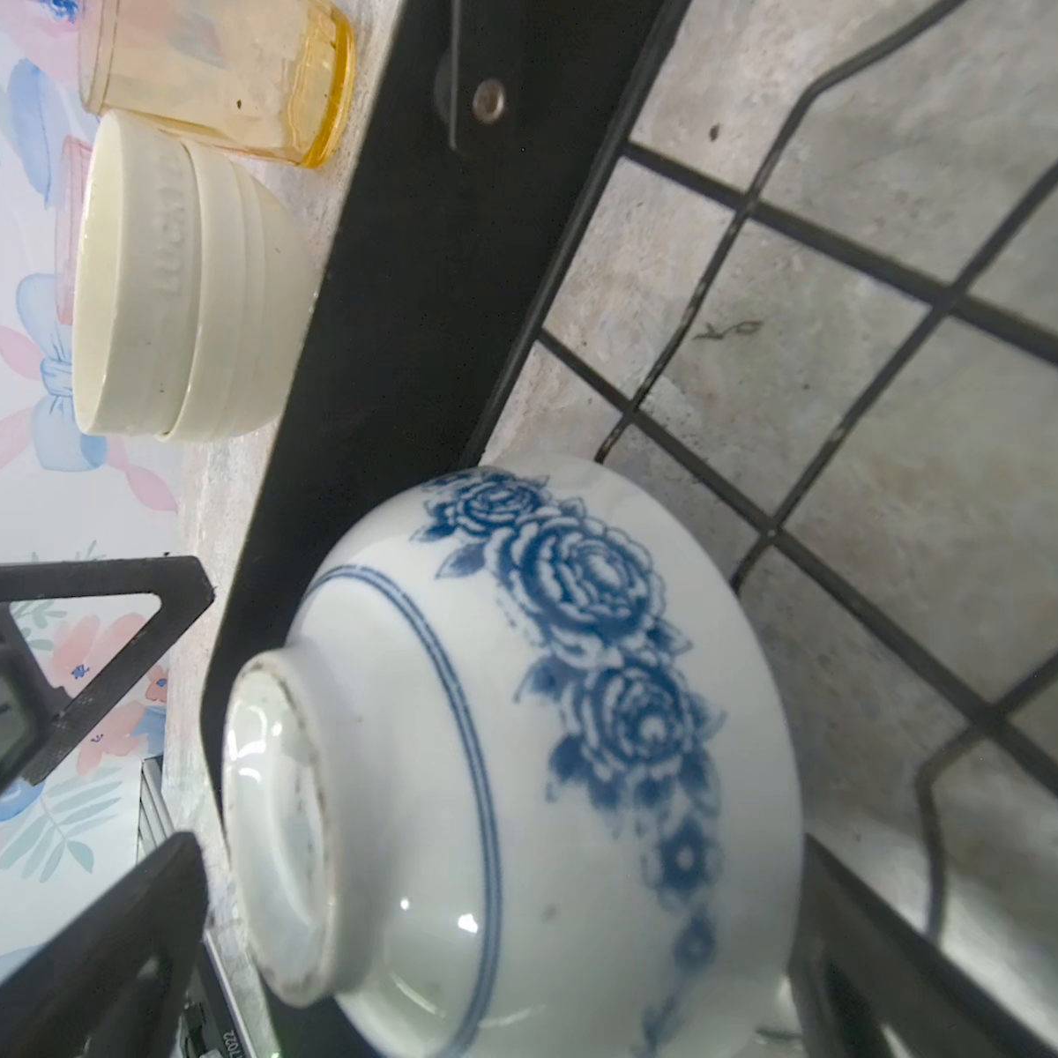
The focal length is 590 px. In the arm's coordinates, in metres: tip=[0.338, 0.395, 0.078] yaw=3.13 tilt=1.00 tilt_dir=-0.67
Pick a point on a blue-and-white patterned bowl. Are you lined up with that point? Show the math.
Blue-and-white patterned bowl: at (512, 780)
Spot straight below the gripper: (688, 784)
Offset right in the picture ≈ 0.018 m (measured in the arm's xy plane; from this camera angle, the point appears left of the landing spot)
Offset up in the picture ≈ 0.019 m
Picture right, in the arm's axes = (cos(yaw), sin(yaw)) = (cos(3.13), sin(3.13)) = (-1.000, 0.012)
Picture up, in the arm's axes = (-sin(yaw), cos(yaw)) = (-0.012, -1.000)
Move = offset right * picture right + offset up * picture up = 0.018 * (-1.000, 0.012) + 0.019 * (-0.012, -1.000) = (-0.018, -0.019) m
New position = tip + move = (0.338, 0.395) + (-0.018, -0.019) = (0.320, 0.376) m
Distance to move = sqrt((-0.018)^2 + (-0.019)^2) = 0.026 m
Lined up (within 0.02 m)? 0.026 >= 0.02, so no
